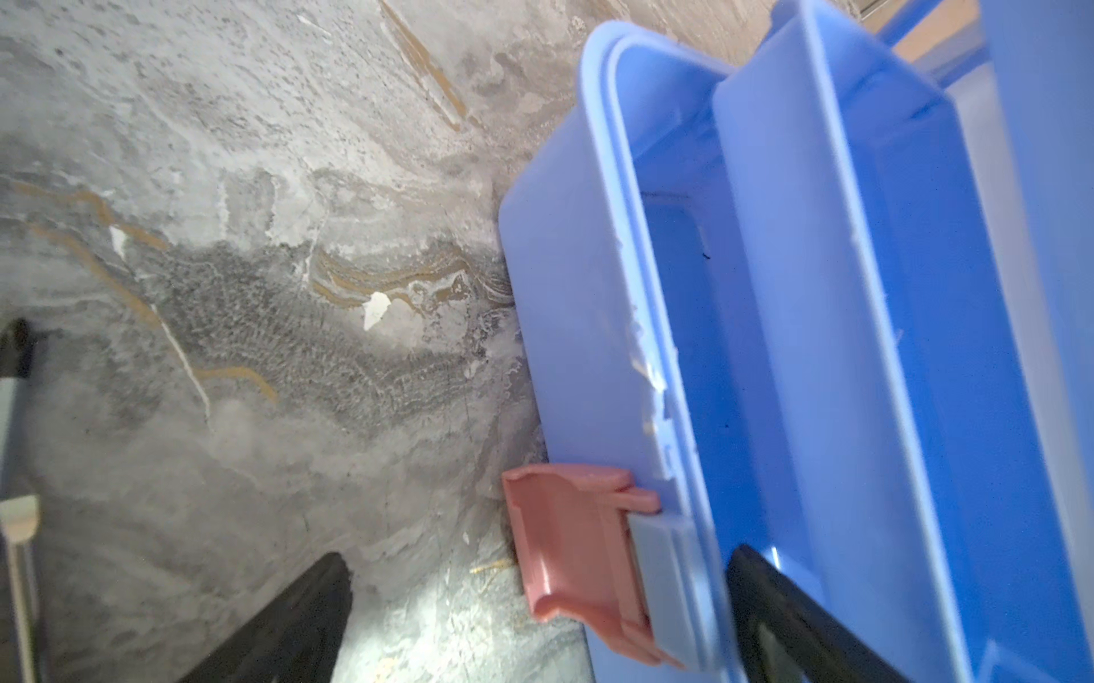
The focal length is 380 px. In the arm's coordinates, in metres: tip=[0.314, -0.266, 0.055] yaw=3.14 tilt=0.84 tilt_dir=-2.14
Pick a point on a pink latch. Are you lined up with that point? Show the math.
Pink latch: pixel (568, 544)
Going straight down, the gripper lands at: (463, 535)
Error right in the picture ≈ 0.023 m
Error up in the picture ≈ 0.001 m
Picture right, in the arm's axes = (cos(yaw), sin(yaw)) = (cos(3.14), sin(3.14)) = (-1.000, 0.002)
Picture up, in the arm's axes = (-sin(yaw), cos(yaw)) = (-0.002, -1.000)
Move = error right × picture right + error up × picture up = 0.023 × (-1.000, 0.002) + 0.001 × (-0.002, -1.000) = (-0.023, -0.001) m
Target = tip + move = (0.314, -0.266) + (-0.023, -0.001) = (0.291, -0.267) m
Length of the move = √((-0.023)² + (-0.001)²) = 0.023 m
Lined up (within 0.02 m)? 0.023 ≥ 0.02, so no
